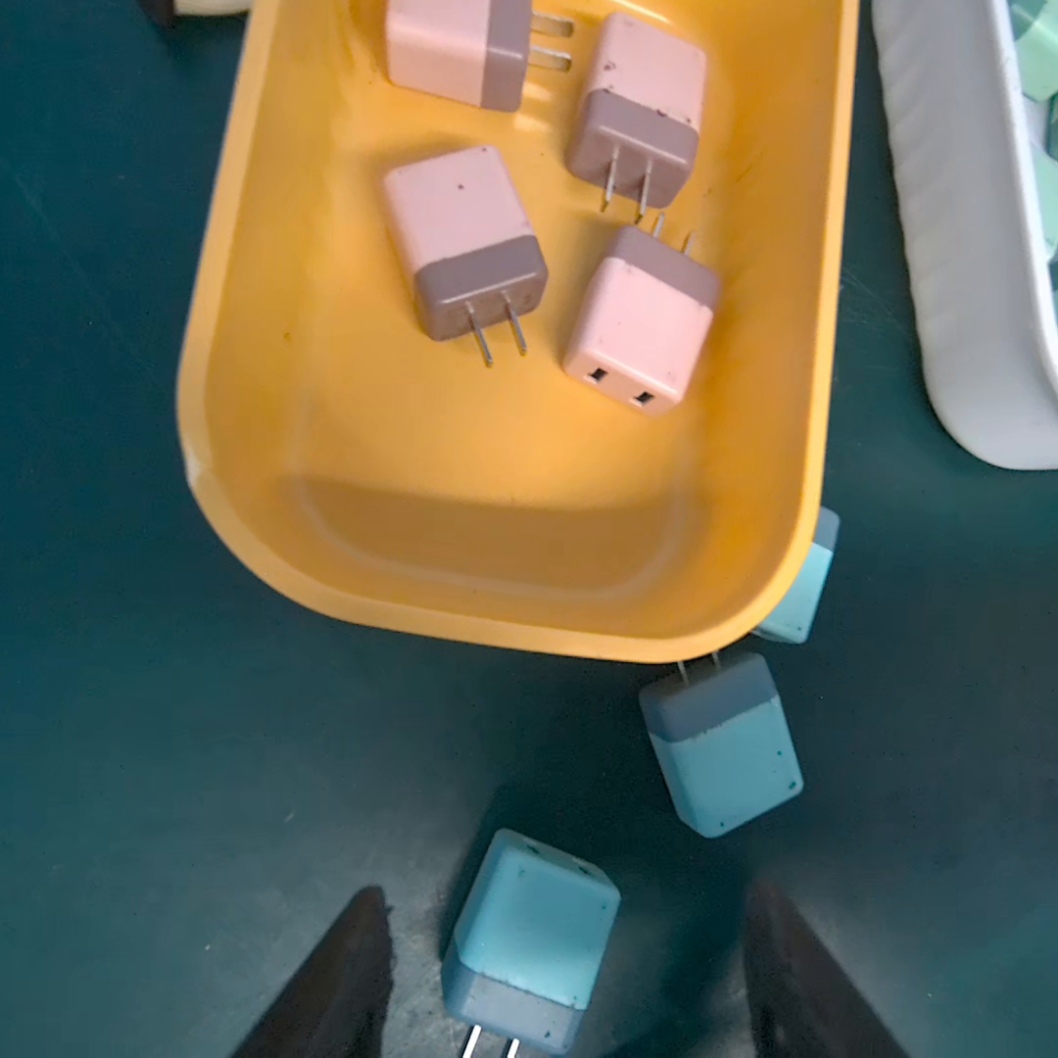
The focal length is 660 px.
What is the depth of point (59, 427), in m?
0.193
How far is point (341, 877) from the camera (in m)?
0.202
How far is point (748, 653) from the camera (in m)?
0.217
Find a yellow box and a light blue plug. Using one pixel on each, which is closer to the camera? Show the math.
Yellow box: pixel (209, 341), depth ≈ 14.2 cm
Light blue plug: pixel (529, 932), depth ≈ 19.1 cm
Depths: 14.2 < 19.1
Closer to the camera: yellow box
